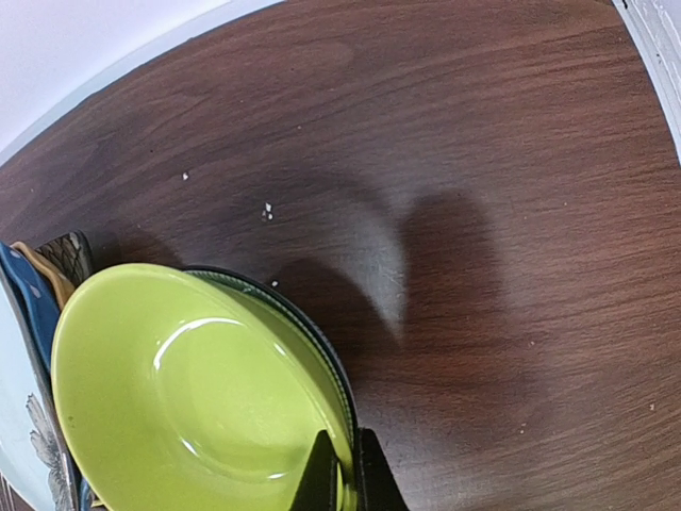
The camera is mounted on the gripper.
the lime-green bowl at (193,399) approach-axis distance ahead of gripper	1.2 inches
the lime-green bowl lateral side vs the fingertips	left
